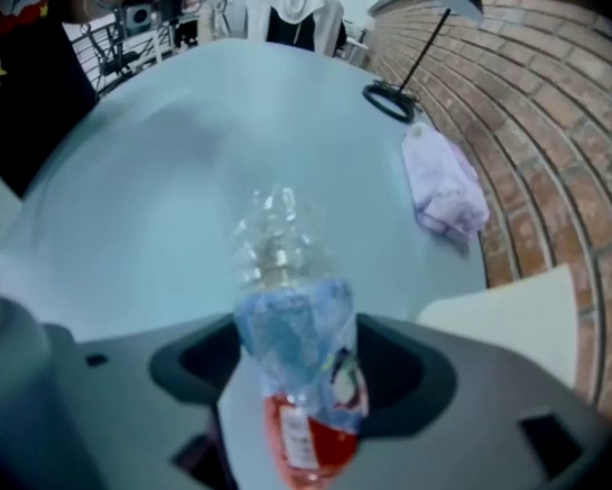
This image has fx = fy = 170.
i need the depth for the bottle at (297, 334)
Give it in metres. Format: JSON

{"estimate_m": 0.068}

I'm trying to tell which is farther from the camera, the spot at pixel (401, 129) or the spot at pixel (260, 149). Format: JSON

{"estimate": "spot at pixel (401, 129)"}

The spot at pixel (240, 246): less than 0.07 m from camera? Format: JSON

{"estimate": false}

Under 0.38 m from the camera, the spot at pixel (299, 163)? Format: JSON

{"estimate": true}

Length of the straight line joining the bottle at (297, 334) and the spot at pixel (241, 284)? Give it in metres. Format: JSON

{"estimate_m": 0.069}

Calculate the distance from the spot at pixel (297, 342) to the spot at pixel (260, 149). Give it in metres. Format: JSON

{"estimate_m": 0.184}

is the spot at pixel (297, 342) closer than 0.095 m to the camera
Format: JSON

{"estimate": true}

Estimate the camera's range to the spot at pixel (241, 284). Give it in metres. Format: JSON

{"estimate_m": 0.120}

